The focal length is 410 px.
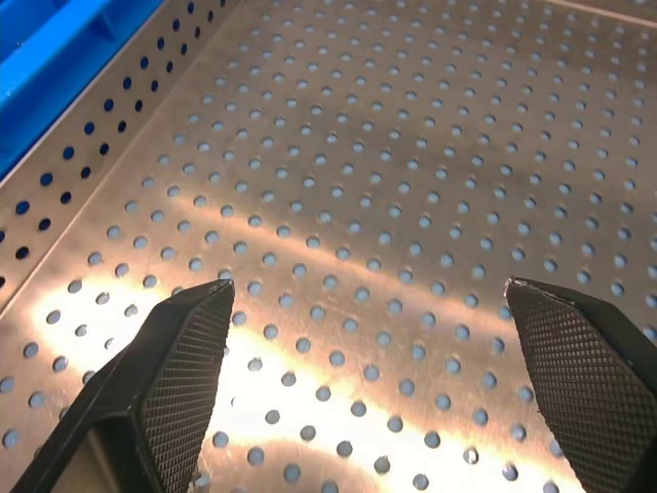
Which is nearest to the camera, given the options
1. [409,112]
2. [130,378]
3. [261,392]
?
[130,378]

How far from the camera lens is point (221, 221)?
0.216 m

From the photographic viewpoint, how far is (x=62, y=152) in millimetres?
186

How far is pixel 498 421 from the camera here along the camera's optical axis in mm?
176

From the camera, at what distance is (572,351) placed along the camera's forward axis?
0.076 m

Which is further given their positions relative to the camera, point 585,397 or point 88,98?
point 88,98

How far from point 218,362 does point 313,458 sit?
0.341ft

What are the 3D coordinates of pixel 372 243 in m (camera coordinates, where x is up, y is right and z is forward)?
(0.001, 0.026, 0.213)

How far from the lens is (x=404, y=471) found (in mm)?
167

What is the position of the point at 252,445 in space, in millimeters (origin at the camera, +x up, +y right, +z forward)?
(-84, -29, 170)

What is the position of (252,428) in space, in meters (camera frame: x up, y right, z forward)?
(-0.078, -0.030, 0.173)

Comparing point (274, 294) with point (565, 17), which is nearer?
point (274, 294)

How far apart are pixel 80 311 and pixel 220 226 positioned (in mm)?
77

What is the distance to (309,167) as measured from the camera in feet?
0.763

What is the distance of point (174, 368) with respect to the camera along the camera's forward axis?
0.219ft

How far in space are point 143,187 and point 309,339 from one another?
0.406 feet

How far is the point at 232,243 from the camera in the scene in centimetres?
21.1

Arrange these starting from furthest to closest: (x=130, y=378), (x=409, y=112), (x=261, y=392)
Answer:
(x=409, y=112) > (x=261, y=392) > (x=130, y=378)

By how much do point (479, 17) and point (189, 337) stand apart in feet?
1.024

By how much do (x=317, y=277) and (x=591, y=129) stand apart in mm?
197

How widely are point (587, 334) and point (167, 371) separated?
7.3cm

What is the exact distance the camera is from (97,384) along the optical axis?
62mm

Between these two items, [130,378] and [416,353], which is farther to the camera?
[416,353]
